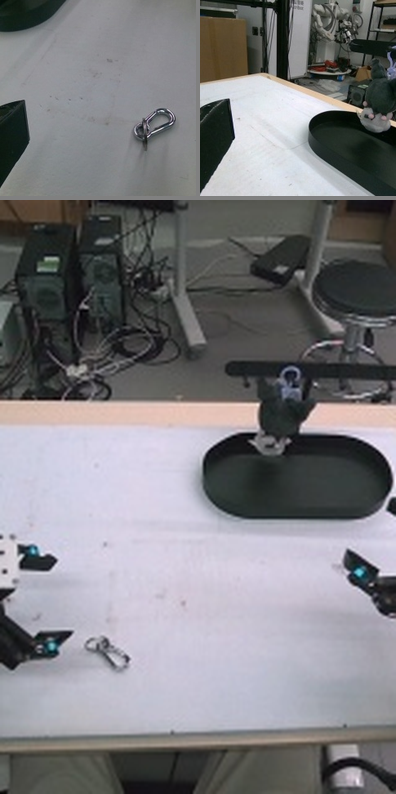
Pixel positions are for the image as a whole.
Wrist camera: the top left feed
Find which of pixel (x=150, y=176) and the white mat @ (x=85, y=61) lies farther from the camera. The white mat @ (x=85, y=61)
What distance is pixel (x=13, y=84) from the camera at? 23.6 centimeters
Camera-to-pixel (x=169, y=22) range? 29.8 centimeters
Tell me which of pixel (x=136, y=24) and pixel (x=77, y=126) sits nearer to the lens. Pixel (x=77, y=126)
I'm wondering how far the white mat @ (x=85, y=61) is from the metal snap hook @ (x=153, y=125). 12.9 centimeters
